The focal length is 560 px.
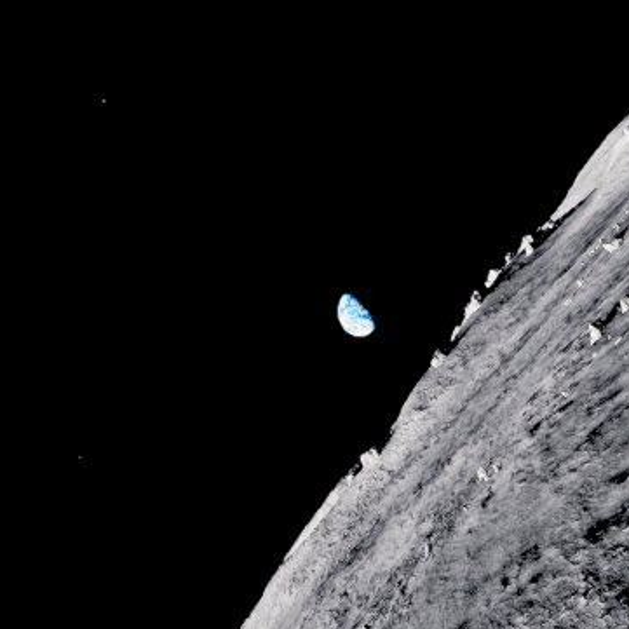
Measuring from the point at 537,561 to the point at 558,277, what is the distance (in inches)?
2338

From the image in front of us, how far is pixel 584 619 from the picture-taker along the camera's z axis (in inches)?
225

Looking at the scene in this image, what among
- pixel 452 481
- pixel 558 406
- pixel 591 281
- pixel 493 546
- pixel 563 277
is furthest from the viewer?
pixel 563 277

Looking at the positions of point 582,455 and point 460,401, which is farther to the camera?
point 460,401

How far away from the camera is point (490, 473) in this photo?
18599mm

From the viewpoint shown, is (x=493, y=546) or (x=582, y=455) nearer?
(x=582, y=455)

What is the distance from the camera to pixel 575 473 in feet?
32.6

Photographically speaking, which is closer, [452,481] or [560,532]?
[560,532]

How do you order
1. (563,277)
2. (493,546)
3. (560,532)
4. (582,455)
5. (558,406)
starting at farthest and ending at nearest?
1. (563,277)
2. (558,406)
3. (493,546)
4. (582,455)
5. (560,532)

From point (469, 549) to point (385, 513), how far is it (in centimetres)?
4069

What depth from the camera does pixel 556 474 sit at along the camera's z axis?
11.0 m

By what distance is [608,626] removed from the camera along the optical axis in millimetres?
5183

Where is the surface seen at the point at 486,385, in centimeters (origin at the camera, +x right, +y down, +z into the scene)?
(1551, 658, 4841)

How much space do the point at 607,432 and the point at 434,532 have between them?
12.3 meters

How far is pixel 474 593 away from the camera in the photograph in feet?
33.4

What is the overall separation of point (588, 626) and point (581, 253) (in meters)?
60.9

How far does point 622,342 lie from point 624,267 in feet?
40.2

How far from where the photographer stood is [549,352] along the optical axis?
27846 millimetres

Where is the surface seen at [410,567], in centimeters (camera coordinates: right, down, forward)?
(373, 973, 1997)

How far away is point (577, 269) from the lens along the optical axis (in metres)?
49.1

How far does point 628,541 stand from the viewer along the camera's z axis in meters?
6.16

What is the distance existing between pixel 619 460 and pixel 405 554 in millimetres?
17803

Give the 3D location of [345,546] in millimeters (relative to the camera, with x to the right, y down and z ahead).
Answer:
(4112, 29280, 66229)
